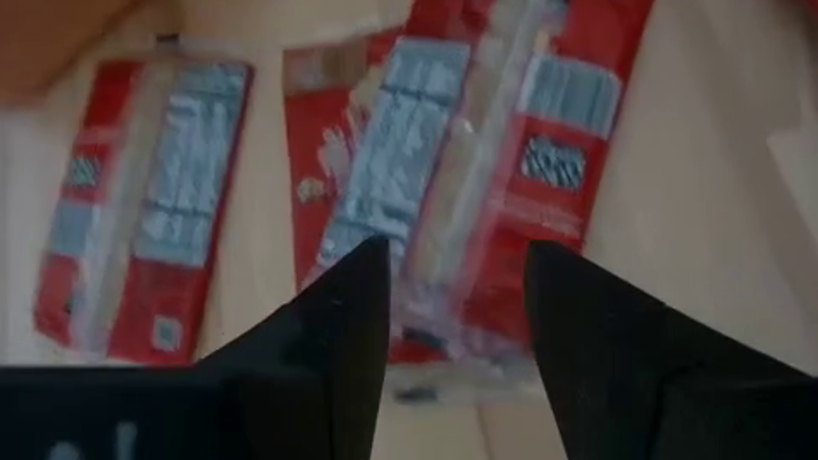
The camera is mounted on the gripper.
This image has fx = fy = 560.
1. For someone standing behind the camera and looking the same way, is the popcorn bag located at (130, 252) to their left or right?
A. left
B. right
A.
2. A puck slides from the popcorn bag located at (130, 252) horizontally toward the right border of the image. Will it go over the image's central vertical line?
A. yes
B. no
A.
